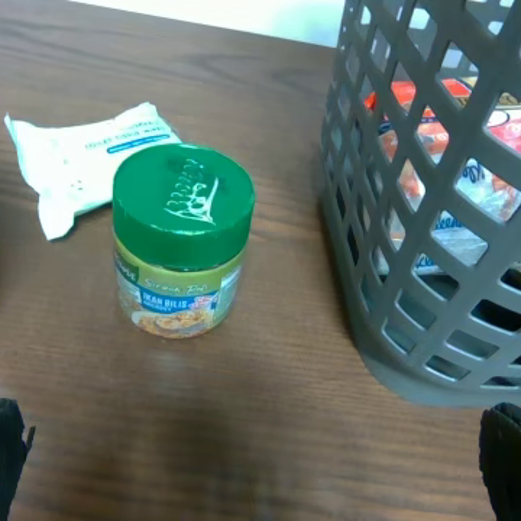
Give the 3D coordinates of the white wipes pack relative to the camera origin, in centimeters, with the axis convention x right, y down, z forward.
(-11.2, -6.4, 28.8)
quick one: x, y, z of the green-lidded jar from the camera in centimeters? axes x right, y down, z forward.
(-3.2, -3.4, 21.6)
